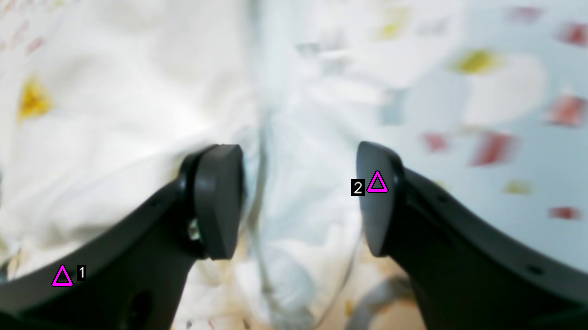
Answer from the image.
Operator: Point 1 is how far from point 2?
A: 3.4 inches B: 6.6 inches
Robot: A
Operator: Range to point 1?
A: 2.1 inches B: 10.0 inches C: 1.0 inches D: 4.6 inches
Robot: A
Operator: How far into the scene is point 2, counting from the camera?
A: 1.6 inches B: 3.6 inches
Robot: B
